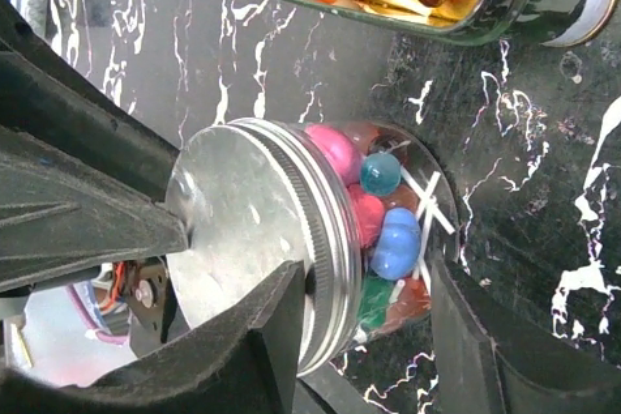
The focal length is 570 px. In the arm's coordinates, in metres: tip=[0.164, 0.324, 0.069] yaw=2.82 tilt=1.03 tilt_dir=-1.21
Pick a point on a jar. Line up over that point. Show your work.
Jar: pixel (318, 193)
Going straight down, the gripper lands at: (491, 238)
Gap right in the picture ≈ -0.018 m
Gap up in the picture ≈ 0.018 m
Picture right, in the arm's axes = (cos(yaw), sin(yaw)) = (cos(2.82), sin(2.82)) = (-0.949, 0.316)
Picture up, in the arm's axes = (-sin(yaw), cos(yaw)) = (-0.316, -0.949)
Move = gap right × picture right + gap up × picture up = -0.018 × (-0.949, 0.316) + 0.018 × (-0.316, -0.949) = (0.011, -0.023) m
Goal = tip + move = (0.164, 0.324) + (0.011, -0.023) = (0.175, 0.301) m
Length of the move = √(0.011² + (-0.023)²) = 0.025 m
Lined up already (within 0.02 m)? 0.025 ≥ 0.02, so no
